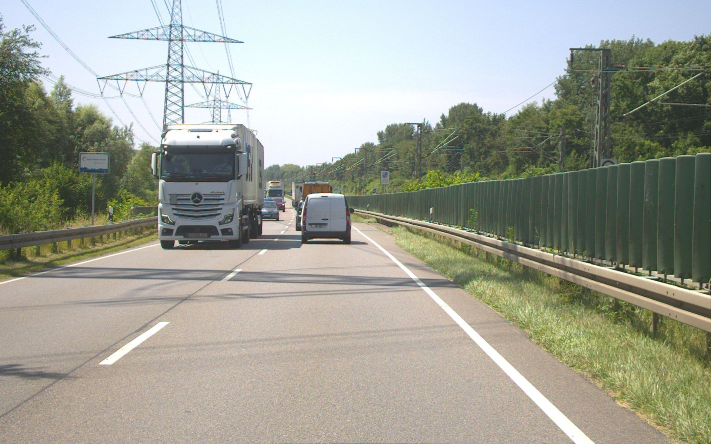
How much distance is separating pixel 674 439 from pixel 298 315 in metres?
8.80

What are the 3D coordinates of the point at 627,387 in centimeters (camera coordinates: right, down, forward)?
(221, 136, 1023)

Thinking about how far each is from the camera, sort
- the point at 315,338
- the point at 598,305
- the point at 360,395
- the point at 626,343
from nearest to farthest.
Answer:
the point at 360,395, the point at 626,343, the point at 315,338, the point at 598,305

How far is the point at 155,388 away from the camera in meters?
10.3

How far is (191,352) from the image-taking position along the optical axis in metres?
12.5

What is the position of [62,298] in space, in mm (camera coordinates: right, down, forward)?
(-4388, 1209, 19171)

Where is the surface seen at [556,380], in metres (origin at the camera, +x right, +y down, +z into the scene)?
(1.73, 1.38, 10.78)

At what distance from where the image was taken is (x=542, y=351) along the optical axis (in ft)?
42.5

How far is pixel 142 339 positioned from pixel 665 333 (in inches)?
219

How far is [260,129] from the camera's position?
4428 cm

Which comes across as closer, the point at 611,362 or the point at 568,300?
the point at 611,362

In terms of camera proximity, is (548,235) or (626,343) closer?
(626,343)

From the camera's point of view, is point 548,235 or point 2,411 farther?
point 548,235

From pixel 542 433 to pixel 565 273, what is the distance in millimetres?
9735

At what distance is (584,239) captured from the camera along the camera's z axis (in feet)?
60.3

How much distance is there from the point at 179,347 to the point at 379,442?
16.9ft

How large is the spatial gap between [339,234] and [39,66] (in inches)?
1531

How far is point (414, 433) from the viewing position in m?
8.32

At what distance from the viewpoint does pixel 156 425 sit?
28.0 ft

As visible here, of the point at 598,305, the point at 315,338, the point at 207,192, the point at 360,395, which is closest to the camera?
the point at 360,395

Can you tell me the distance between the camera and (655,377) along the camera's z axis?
33.6 feet

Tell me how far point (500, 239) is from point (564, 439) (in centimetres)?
1780

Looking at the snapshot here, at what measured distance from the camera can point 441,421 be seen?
29.1 feet
